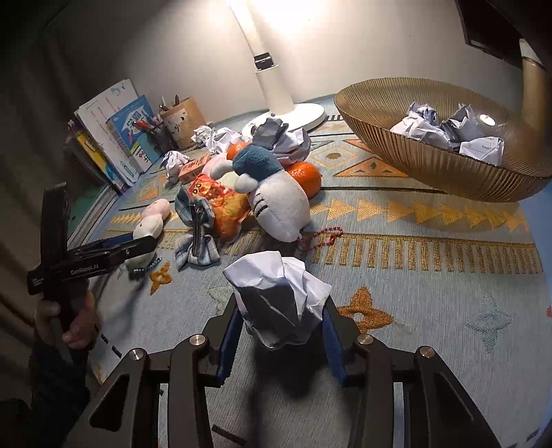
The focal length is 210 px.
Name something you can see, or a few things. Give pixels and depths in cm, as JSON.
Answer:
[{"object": "snack packet", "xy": [221, 200], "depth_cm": 19.8}, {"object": "cat plush", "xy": [279, 203], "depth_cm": 14.5}, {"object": "crumpled paper ball", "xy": [279, 297], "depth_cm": 9.4}, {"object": "plaid bow clip", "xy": [197, 235], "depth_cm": 19.3}, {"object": "ribbed gold bowl", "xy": [431, 162], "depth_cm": 10.7}]

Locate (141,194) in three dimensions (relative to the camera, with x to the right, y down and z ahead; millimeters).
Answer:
(-303, -74, 410)

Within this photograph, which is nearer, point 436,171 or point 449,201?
point 436,171

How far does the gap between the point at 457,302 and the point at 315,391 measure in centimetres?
10.9

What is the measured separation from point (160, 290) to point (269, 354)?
13.9 cm

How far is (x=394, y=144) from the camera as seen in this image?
0.124 meters

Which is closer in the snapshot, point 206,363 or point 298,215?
point 206,363

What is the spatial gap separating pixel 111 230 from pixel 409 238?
505 mm

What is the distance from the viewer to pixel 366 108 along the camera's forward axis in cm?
23.8

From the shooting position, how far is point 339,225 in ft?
0.568

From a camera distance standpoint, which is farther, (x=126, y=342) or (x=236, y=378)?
(x=126, y=342)

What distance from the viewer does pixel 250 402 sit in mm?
98

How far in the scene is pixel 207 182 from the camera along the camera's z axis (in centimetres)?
21.4

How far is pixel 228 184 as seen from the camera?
0.729ft

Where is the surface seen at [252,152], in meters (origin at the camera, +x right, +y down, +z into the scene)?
(-0.017, -0.052, 0.149)

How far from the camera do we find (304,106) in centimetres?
37.1

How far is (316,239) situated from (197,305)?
11.6 cm

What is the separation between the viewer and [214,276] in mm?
179
